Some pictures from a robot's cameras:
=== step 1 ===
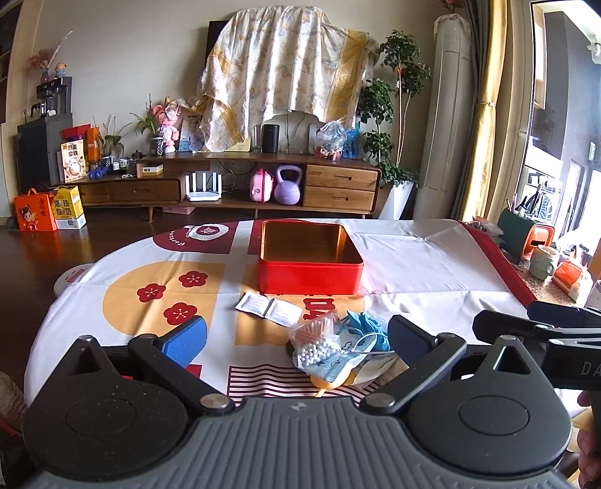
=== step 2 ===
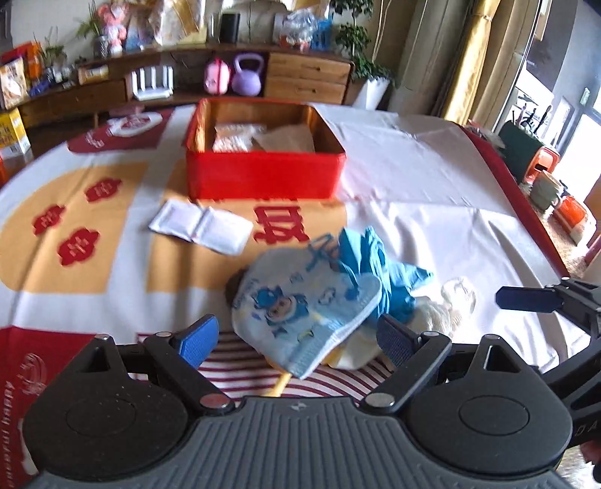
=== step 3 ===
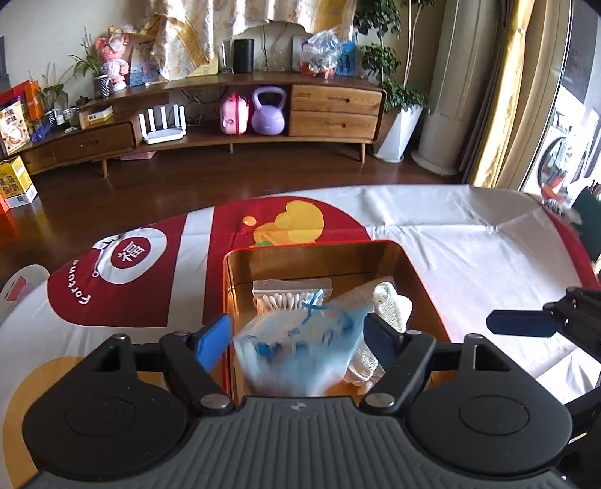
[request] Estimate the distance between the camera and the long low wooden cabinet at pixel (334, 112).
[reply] 1.35 m
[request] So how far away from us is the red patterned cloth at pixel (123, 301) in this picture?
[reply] 0.27 m
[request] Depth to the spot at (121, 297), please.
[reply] 0.27 m
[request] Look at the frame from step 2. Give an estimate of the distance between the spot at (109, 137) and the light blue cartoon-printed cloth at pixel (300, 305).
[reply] 0.45 m
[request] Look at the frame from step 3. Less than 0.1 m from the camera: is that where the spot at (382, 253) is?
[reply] nope
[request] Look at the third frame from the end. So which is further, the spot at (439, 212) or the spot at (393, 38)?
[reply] the spot at (439, 212)
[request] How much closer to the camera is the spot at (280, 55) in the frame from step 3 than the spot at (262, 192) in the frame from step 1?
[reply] 0.47 m
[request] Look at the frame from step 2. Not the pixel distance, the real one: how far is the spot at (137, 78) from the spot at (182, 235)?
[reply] 1.69 m
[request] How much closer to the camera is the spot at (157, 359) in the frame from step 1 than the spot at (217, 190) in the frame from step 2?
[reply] 0.22 m
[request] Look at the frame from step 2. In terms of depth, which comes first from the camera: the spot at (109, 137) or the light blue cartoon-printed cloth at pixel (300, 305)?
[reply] the light blue cartoon-printed cloth at pixel (300, 305)
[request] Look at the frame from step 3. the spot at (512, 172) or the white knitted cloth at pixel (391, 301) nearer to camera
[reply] the white knitted cloth at pixel (391, 301)
